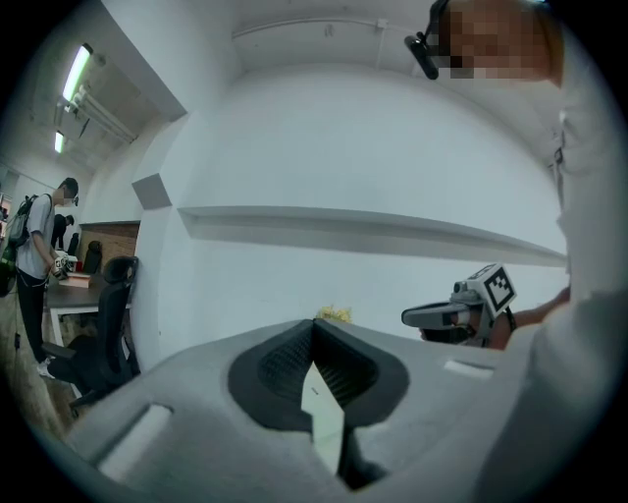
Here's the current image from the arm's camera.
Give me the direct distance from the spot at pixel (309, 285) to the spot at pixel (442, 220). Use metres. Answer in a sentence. The 3D distance between the spot at pixel (309, 285) and the spot at pixel (442, 220) comes to 0.718 m.
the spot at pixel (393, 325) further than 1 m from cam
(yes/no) No.
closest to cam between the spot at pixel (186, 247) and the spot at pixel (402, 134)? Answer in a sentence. Comparing the spot at pixel (186, 247) and the spot at pixel (402, 134), the smaller distance from the camera belongs to the spot at pixel (402, 134).
